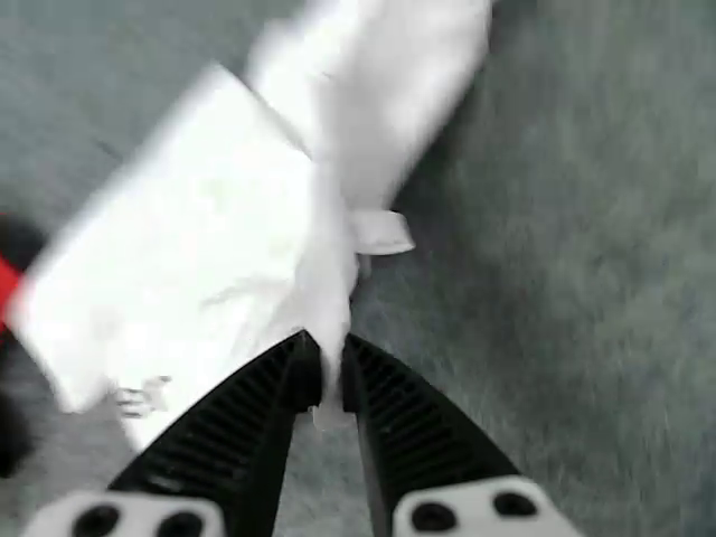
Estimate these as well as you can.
Input: Camera-to-pixel [624, 361] range in centimeters? Answer in JSON.
Output: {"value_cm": 22.7}
Input: Camera-to-pixel [622, 36] range in centimeters? Answer in JSON.
Output: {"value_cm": 23.2}
Input: Camera-to-pixel [601, 509] range in centimeters? Answer in JSON.
Output: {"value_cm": 22.3}
Input: Camera-to-pixel [621, 151] range in centimeters? Answer in JSON.
Output: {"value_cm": 23.1}
Input: Camera-to-pixel [600, 477] range in centimeters? Answer in JSON.
Output: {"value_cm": 22.4}
